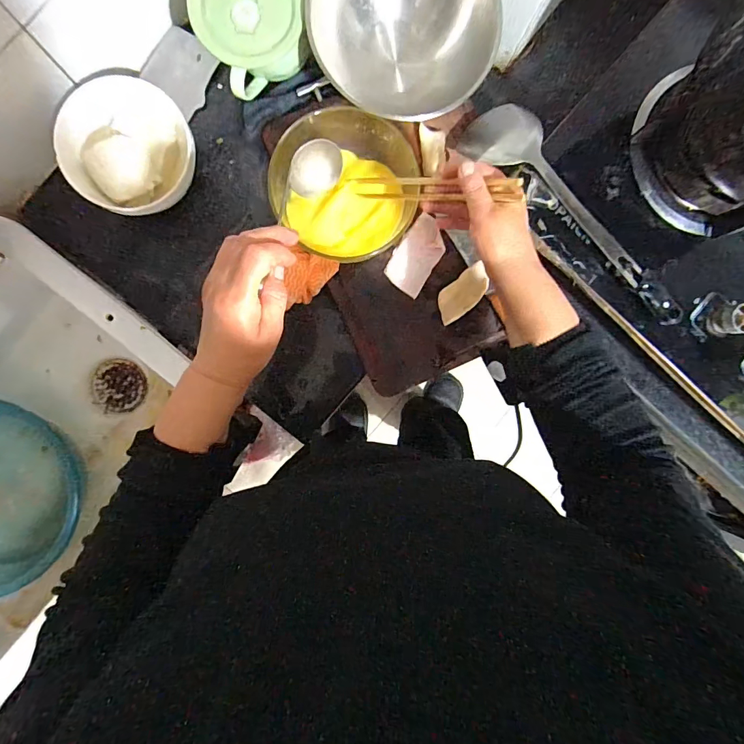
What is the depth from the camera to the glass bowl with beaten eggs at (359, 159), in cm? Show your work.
Opposite edges: (342, 106), (342, 262)
Real span parallel to the image plane ≈ 19.2 cm
Apparent span = 262 - 106 = 156 px
Focal length ≈ 410 px
Distance = focal length · real span / apparent span = 410 · 19.2 / 156 = 50.5 cm
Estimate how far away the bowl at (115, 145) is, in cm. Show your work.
Opposite edges: (125, 74), (125, 216)
Real span parallel to the image plane ≈ 18.4 cm
Apparent span = 216 - 74 = 142 px
Distance = focal length · real span / apparent span = 410 · 18.4 / 142 = 53.1 cm
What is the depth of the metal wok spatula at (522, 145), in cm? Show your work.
Opposite edges: (464, 128), (681, 312)
Real span parallel to the image plane ≈ 35.7 cm
Apparent span = √((681 - 464)² + (312 - 128)²) = 285 px
Distance = focal length · real span / apparent span = 410 · 35.7 / 285 = 51.4 cm
